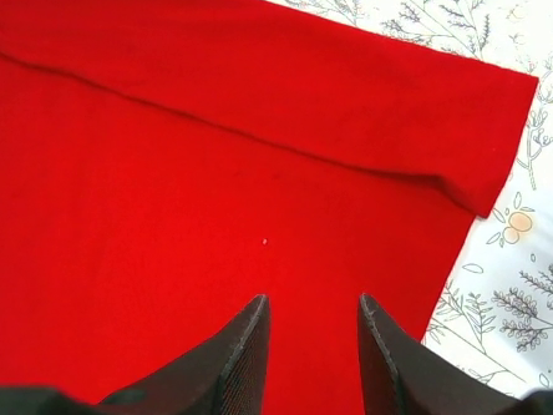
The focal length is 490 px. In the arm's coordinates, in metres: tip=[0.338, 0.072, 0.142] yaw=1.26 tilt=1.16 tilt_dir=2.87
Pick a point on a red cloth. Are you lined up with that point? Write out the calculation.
Red cloth: at (157, 147)
Where the gripper would land, going straight down: (336, 342)
Error right in the image ~ -0.113 m
Error up in the image ~ 0.122 m
Image right, in the arm's axes = (cos(yaw), sin(yaw)) = (cos(1.26), sin(1.26)) = (0.306, 0.952)
Image up, in the arm's axes = (-sin(yaw), cos(yaw)) = (-0.952, 0.306)
Move = error right * image right + error up * image up = -0.113 * (0.306, 0.952) + 0.122 * (-0.952, 0.306) = (-0.151, -0.070) m
Goal = tip + move = (0.338, 0.072) + (-0.151, -0.070) = (0.187, 0.002) m
Distance to move = sqrt((-0.151)**2 + (-0.070)**2) = 0.166 m
Lined up (within 0.02 m)? 0.166 >= 0.02, so no
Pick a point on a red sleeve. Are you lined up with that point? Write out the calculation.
Red sleeve: at (304, 82)
Where the gripper would land, going straight down: (336, 342)
Error right in the image ~ -0.019 m
Error up in the image ~ 0.162 m
Image right, in the arm's axes = (cos(yaw), sin(yaw)) = (cos(1.26), sin(1.26)) = (0.306, 0.952)
Image up, in the arm's axes = (-sin(yaw), cos(yaw)) = (-0.952, 0.306)
Move = error right * image right + error up * image up = -0.019 * (0.306, 0.952) + 0.162 * (-0.952, 0.306) = (-0.160, 0.031) m
Goal = tip + move = (0.338, 0.072) + (-0.160, 0.031) = (0.178, 0.103) m
Distance to move = sqrt((-0.160)**2 + 0.031**2) = 0.163 m
Lined up (within 0.02 m)? 0.163 >= 0.02, so no
